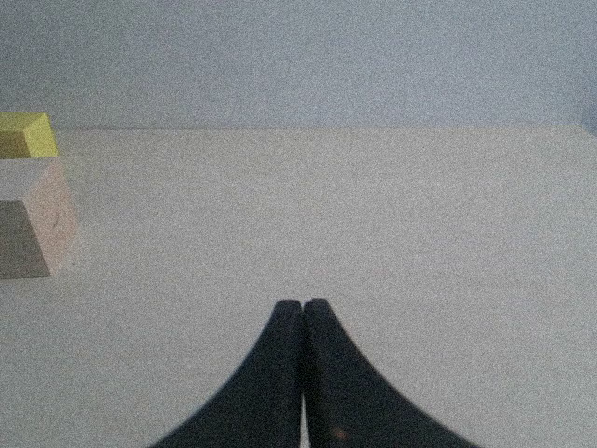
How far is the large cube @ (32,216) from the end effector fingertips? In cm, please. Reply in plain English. About 34.1cm straight-line.
